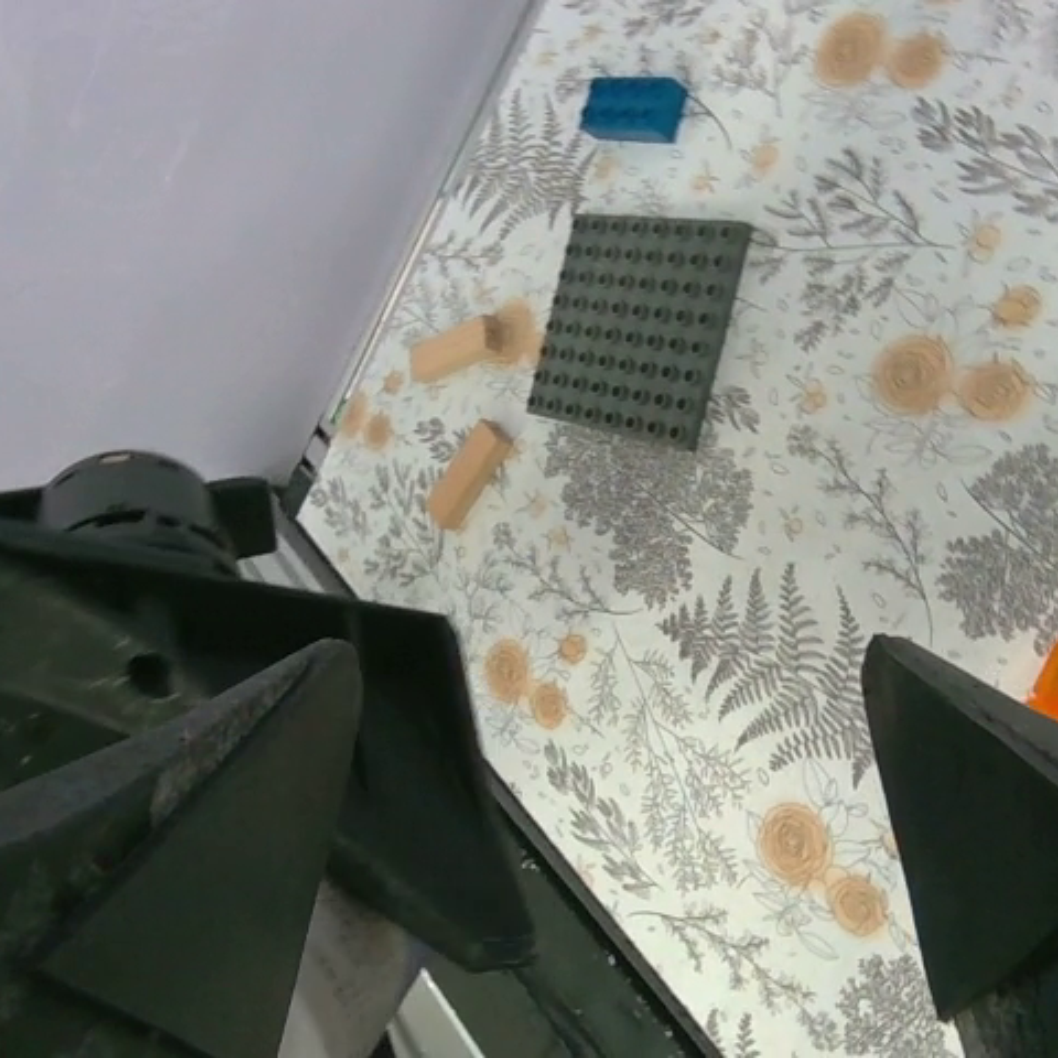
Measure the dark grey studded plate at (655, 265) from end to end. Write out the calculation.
Real size ≈ 12.6 cm
Endpoints: (611, 431), (664, 219)
Size in pixels = √((664 − 611)² + (431 − 219)²) = 219 px
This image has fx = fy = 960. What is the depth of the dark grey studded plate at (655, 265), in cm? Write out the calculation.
Distance = focal length × real size / size in pixels = 960 × 12.6 / 219 = 55.2 cm
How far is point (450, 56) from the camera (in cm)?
71.7
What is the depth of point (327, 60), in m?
0.66
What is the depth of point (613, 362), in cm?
56.5
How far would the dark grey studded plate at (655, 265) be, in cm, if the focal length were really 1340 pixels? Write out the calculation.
Distance = focal length × real size / size in pixels = 1340 × 12.6 / 219 = 77.1 cm
